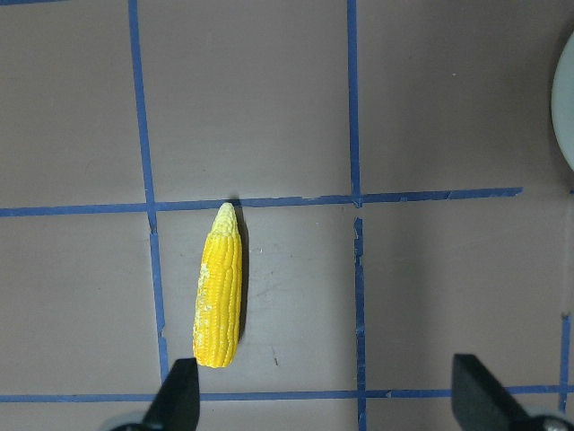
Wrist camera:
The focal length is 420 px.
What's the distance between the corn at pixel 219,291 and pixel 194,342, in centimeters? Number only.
6.9
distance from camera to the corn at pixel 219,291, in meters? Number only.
0.449
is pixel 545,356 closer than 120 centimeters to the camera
Yes.
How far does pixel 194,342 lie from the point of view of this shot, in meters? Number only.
0.464
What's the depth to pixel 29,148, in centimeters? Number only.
48.1
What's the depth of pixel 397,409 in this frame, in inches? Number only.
20.0
